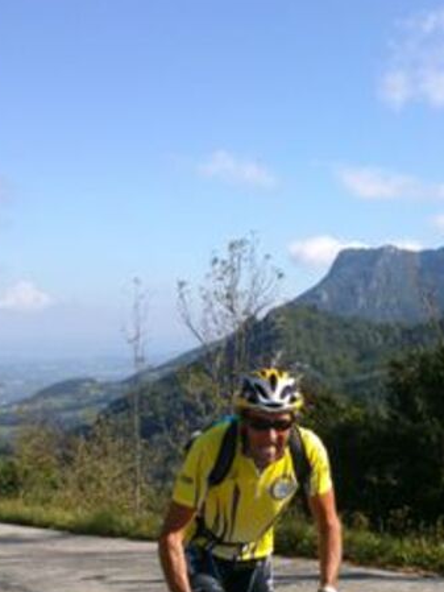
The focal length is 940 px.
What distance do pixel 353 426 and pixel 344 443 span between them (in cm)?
53

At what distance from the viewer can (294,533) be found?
12.7m

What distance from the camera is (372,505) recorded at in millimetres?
22982

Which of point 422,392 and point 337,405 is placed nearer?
point 422,392

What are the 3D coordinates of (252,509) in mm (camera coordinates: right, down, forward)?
(139, 989, 4281)

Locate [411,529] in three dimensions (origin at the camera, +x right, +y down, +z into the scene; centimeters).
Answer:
(353, 435, 1702)

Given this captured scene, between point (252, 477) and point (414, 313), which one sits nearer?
point (252, 477)

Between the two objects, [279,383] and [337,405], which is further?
[337,405]

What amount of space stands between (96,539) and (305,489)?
11.7 meters

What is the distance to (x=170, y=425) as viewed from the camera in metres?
27.7

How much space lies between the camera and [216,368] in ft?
67.2

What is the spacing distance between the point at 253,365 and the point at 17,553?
8080mm

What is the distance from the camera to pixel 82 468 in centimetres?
2968

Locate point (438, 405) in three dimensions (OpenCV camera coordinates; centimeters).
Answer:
(541, 274, 2300)

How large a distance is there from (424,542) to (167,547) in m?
8.37

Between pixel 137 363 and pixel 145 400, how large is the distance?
6862 millimetres

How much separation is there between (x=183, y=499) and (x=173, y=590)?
40 centimetres

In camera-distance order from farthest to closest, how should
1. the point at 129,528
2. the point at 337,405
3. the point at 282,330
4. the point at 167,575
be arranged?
the point at 337,405, the point at 282,330, the point at 129,528, the point at 167,575

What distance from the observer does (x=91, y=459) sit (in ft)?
98.5

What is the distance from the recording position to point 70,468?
1226 inches

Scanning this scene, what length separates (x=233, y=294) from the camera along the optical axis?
20.8 m

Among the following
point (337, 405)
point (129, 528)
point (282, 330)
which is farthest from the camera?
point (337, 405)

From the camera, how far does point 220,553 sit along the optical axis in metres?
4.39
